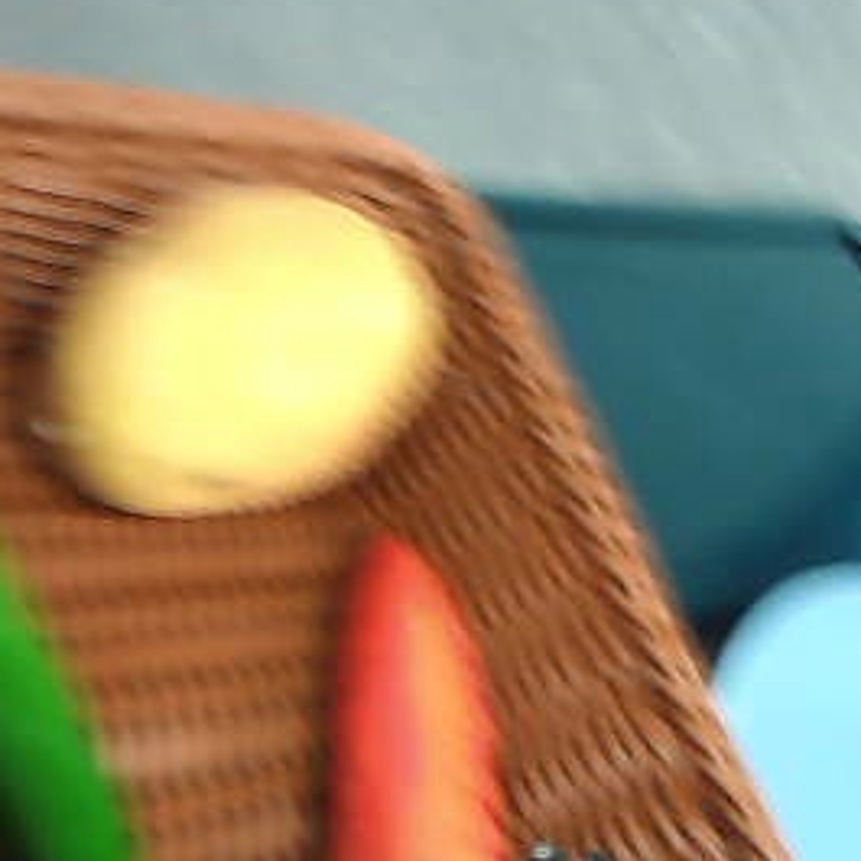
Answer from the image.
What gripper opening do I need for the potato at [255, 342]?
65 mm.

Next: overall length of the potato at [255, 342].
93 mm.

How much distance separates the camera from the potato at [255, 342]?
301 mm.

